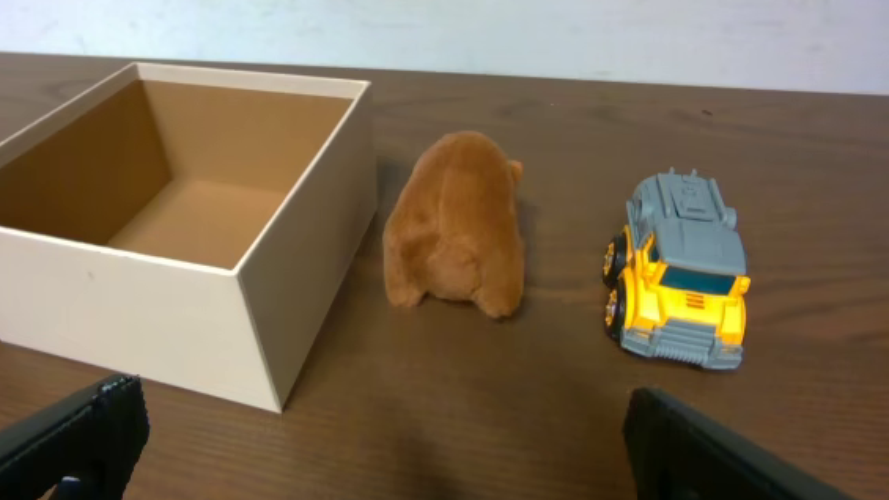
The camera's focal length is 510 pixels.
Question: Point to the brown plush, then give the depth in m.
Answer: (457, 224), 0.276 m

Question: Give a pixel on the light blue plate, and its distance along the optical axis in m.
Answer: No light blue plate in this image

Question: Find a yellow-grey toy truck. Give the pixel, then the depth in m.
Answer: (677, 269), 0.244 m

